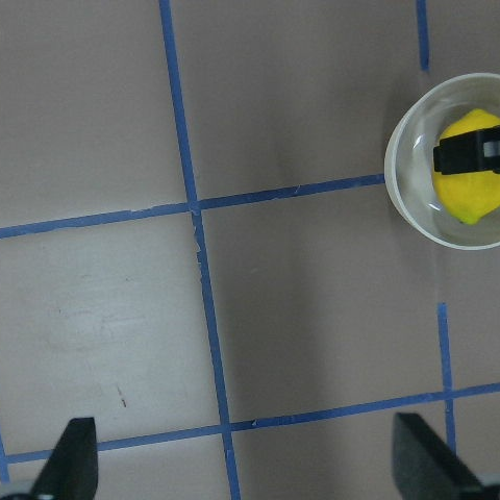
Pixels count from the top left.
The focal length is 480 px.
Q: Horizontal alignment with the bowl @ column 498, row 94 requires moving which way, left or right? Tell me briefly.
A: Relative to the end effector, the bowl @ column 498, row 94 falls on the right.
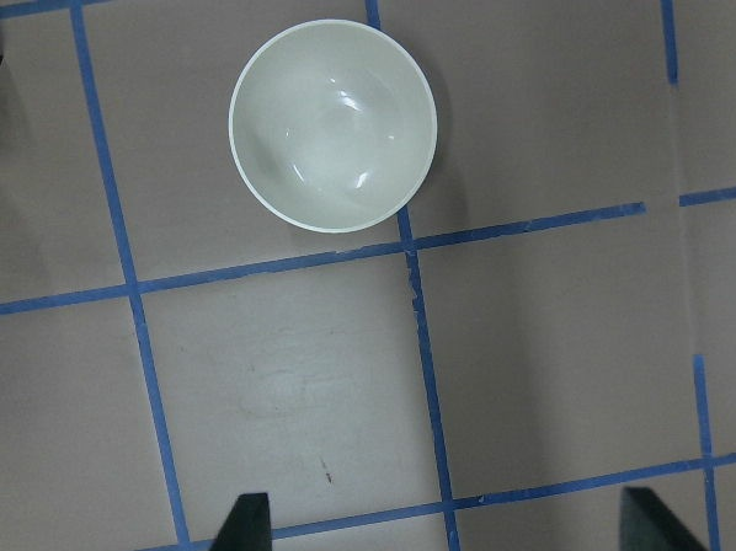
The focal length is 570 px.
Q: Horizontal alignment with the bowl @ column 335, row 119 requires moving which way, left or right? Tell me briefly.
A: Relative to the end effector, the bowl @ column 335, row 119 falls on the left.
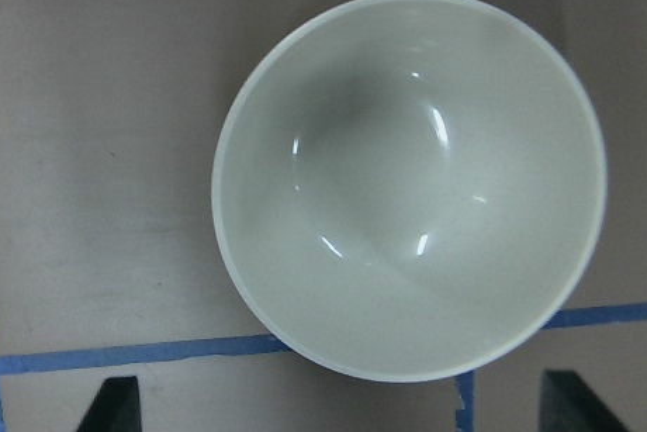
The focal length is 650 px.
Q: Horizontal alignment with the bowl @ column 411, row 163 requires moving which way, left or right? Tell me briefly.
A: Relative to the end effector, the bowl @ column 411, row 163 falls on the right.
